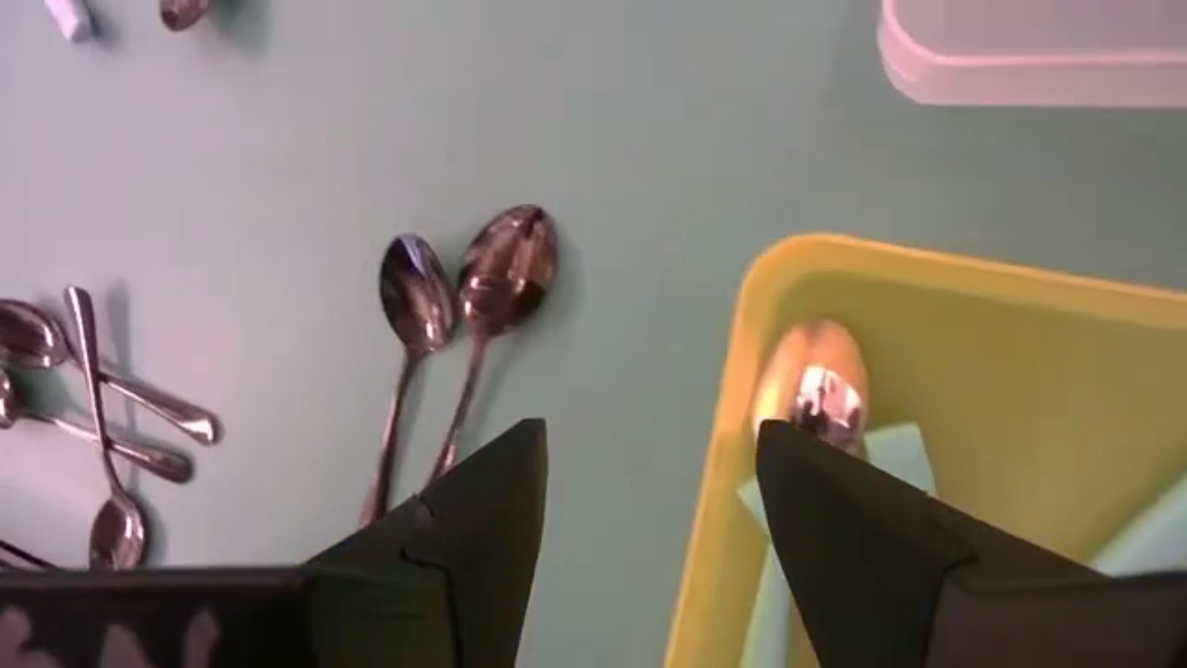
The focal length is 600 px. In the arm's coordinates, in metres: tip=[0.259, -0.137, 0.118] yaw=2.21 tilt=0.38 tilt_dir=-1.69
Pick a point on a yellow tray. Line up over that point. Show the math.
Yellow tray: at (1028, 359)
Going straight down, the gripper lands at: (718, 359)
Error right in the picture ≈ 0.102 m
Error up in the picture ≈ 0.003 m
Picture right, in the arm's axes = (cos(yaw), sin(yaw)) = (cos(2.21), sin(2.21)) = (-0.597, 0.803)
Picture up, in the arm's axes = (-sin(yaw), cos(yaw)) = (-0.803, -0.597)
Move = error right * picture right + error up * picture up = 0.102 * (-0.597, 0.803) + 0.003 * (-0.803, -0.597) = (-0.063, 0.080) m
Goal = tip + move = (0.259, -0.137) + (-0.063, 0.080) = (0.196, -0.057) m
Length of the move = sqrt((-0.063)^2 + 0.080^2) = 0.102 m
Lined up before the move (within 0.02 m)? 0.102 >= 0.02, so no
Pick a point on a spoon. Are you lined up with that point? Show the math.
Spoon: at (509, 266)
Going straight down, the gripper lands at: (718, 359)
Error right in the picture ≈ -0.083 m
Error up in the picture ≈ 0.036 m
Picture right, in the arm's axes = (cos(yaw), sin(yaw)) = (cos(2.21), sin(2.21)) = (-0.597, 0.803)
Picture up, in the arm's axes = (-sin(yaw), cos(yaw)) = (-0.803, -0.597)
Move = error right * picture right + error up * picture up = -0.083 * (-0.597, 0.803) + 0.036 * (-0.803, -0.597) = (0.021, -0.088) m
Goal = tip + move = (0.259, -0.137) + (0.021, -0.088) = (0.280, -0.225) m
Length of the move = sqrt(0.021^2 + (-0.088)^2) = 0.090 m
Lined up (within 0.02 m)? 0.090 >= 0.02, so no
